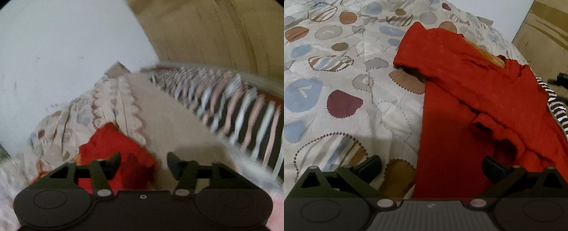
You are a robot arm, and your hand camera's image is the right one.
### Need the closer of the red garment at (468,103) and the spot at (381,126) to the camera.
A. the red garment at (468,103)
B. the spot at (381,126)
B

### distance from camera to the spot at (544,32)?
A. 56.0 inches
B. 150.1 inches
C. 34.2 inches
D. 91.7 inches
C

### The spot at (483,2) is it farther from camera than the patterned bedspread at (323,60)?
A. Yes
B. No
A

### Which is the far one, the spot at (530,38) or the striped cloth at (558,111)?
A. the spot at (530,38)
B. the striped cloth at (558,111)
A

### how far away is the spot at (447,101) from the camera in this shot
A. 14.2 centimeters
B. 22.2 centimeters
B

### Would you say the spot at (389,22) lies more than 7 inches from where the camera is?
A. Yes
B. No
A

